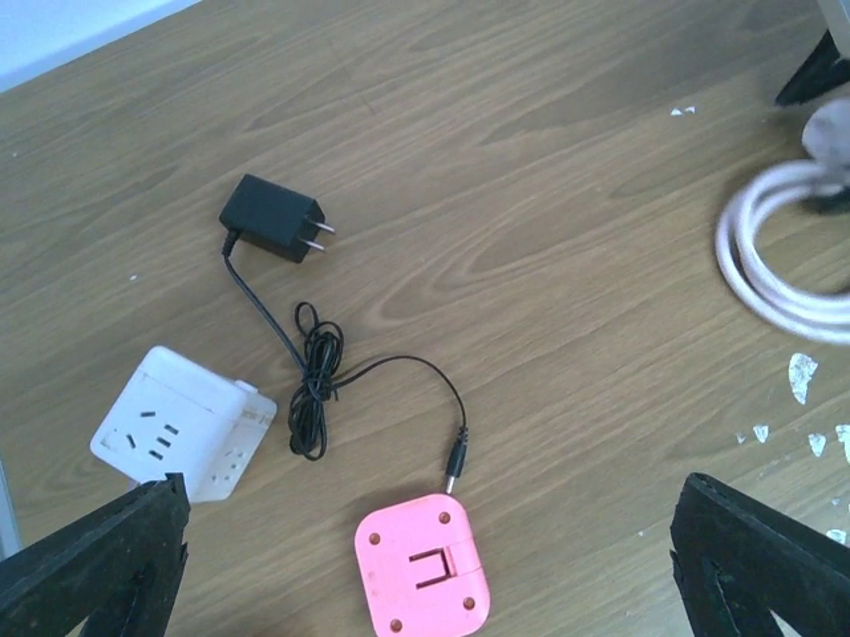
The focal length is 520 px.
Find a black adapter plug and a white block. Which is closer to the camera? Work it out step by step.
Black adapter plug: pixel (279, 219), depth ≈ 29.9 cm
White block: pixel (190, 421), depth ≈ 23.7 cm
Compare the depths: 23.7 < 29.9
Closer: white block
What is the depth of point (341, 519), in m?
0.274
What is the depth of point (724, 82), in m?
0.334
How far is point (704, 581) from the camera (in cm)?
8.3
